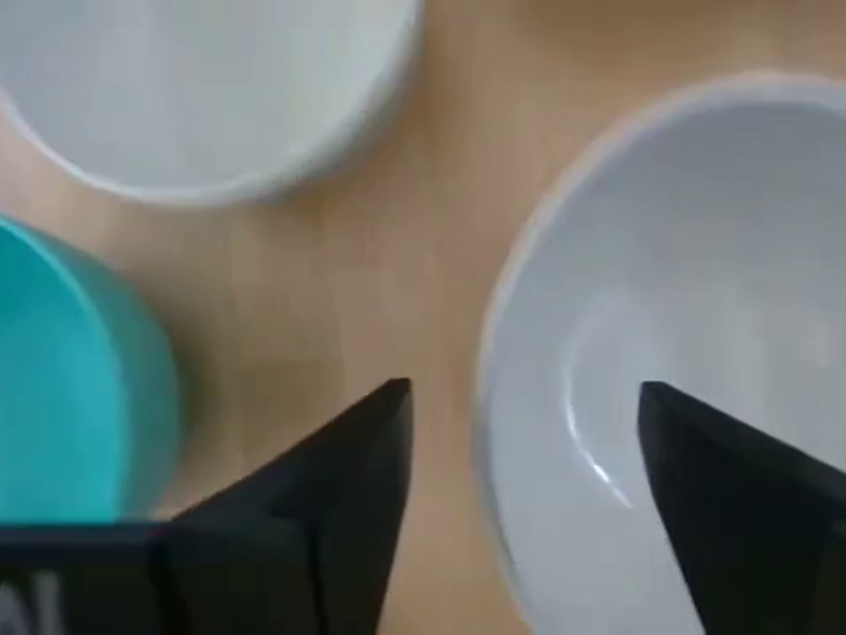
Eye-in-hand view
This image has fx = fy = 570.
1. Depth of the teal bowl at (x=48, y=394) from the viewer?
About 23.5 cm.
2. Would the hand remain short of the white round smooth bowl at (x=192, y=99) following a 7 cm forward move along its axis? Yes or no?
Yes.
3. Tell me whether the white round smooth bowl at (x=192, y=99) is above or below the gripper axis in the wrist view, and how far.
Up: 5.8 cm.
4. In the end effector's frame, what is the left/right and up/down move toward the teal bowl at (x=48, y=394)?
Left: 19.2 cm, down: 5.7 cm.
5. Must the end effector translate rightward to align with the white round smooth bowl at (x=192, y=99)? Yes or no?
No.
